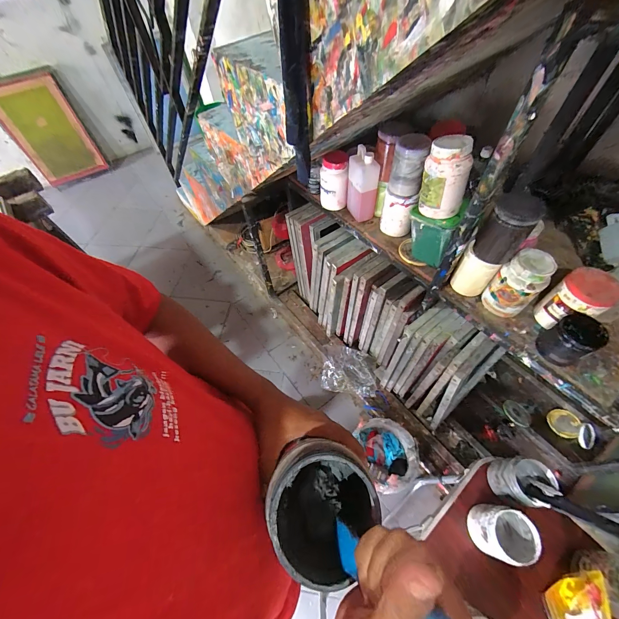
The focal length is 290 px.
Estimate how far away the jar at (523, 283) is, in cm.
70.3
